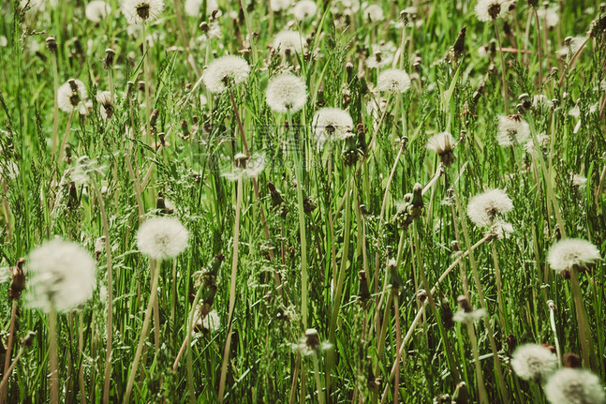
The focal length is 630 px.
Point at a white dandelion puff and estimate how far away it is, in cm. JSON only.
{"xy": [60, 276], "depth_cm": 38.2}
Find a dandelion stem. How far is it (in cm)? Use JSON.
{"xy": [232, 291], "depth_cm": 51.6}
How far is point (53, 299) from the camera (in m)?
0.373
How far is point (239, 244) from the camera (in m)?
0.631
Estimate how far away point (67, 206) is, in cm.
54.6
